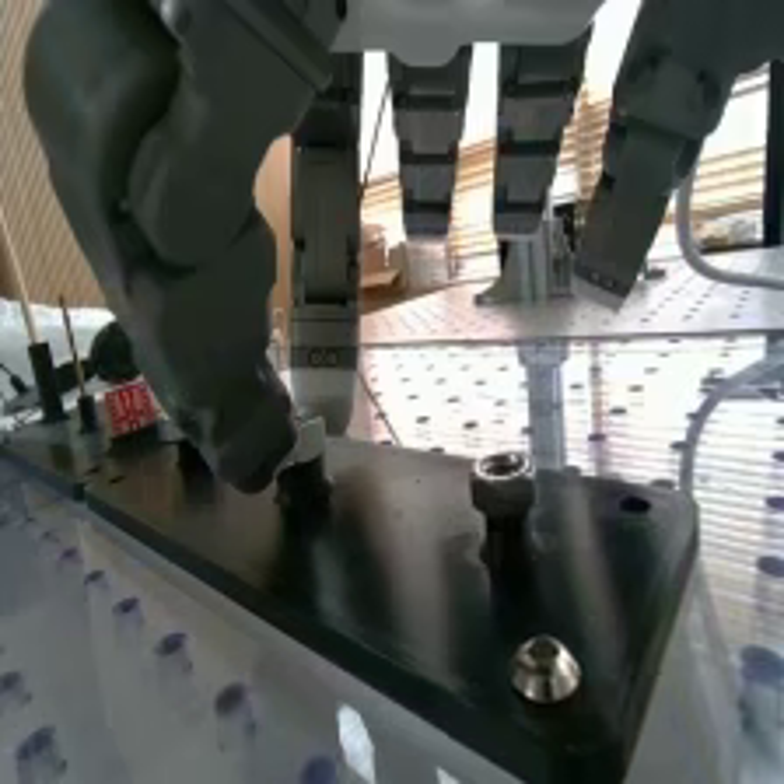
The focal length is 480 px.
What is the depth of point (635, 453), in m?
0.145
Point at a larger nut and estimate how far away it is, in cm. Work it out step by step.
Location: (502, 484)
Endpoints: (504, 453), (504, 516)
Size in pixels = 516 - 453 = 63 px
Physical size ≈ 1.2 cm
Depth = focal length * physical size / size in pixels = 480 * 1.2 / 63 = 9.1 cm
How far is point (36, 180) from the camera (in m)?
2.007
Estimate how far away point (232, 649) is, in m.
0.099
